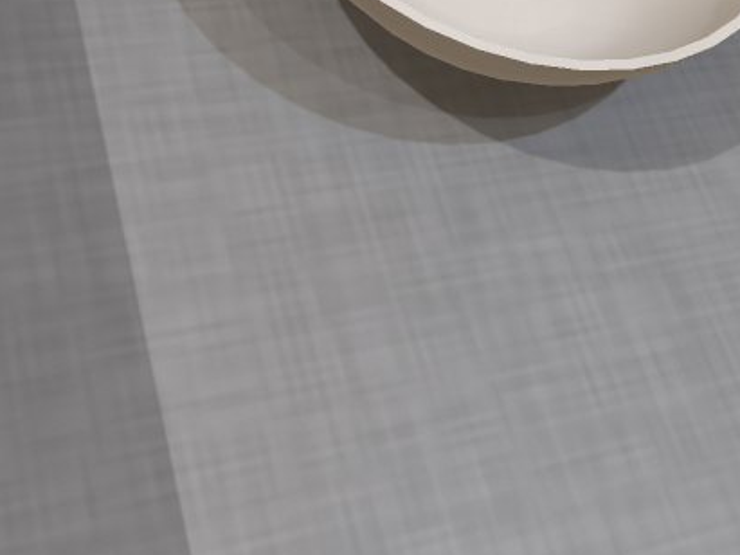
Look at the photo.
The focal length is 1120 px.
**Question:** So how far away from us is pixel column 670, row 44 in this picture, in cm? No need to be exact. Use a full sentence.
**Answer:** Measured from the camera, pixel column 670, row 44 is 30 centimeters away.

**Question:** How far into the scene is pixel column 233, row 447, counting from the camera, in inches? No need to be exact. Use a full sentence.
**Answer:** From the viewpoint of this photo, pixel column 233, row 447 is 10 inches away.

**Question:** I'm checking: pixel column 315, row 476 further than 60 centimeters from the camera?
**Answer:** No.

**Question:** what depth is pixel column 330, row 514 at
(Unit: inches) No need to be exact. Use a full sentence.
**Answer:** Pixel column 330, row 514 appears at a camera distance of 10 inches.

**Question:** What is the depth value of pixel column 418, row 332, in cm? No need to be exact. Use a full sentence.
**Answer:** Pixel column 418, row 332 is at a depth of 27 centimeters.

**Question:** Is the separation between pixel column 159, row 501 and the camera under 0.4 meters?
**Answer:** Yes.

